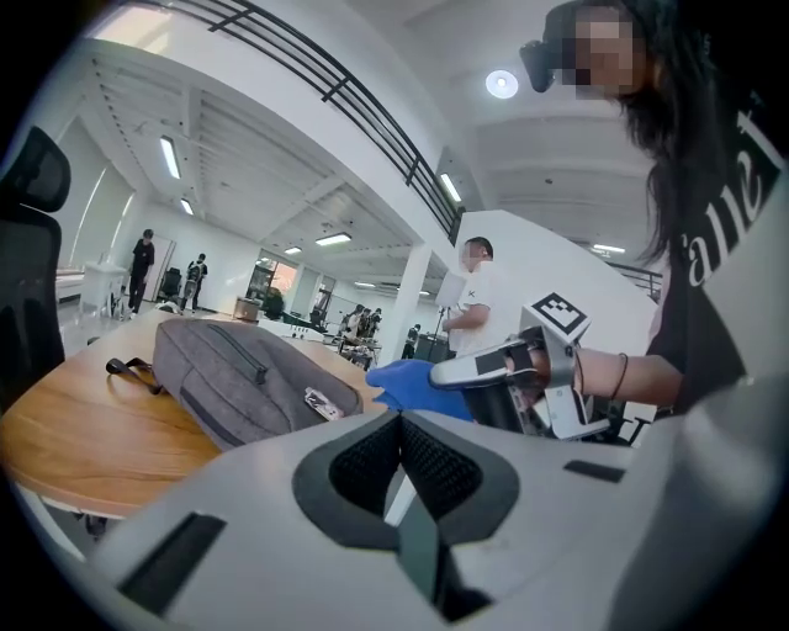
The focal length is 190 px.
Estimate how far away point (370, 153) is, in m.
1.691
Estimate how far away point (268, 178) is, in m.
2.104
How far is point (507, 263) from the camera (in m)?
2.942
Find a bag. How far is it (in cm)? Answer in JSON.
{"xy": [242, 382], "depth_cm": 20.5}
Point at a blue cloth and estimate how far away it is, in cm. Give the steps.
Pixel: (403, 380)
Endpoints: (366, 378), (460, 393)
Size in the image = sqrt((460 - 366)^2 + (393 - 378)^2) = 95 px
Actual size ≈ 10.8 cm
Distance from the camera = focal length * actual size / size in the image = 190 * 10.8 / 95 = 21.6 cm
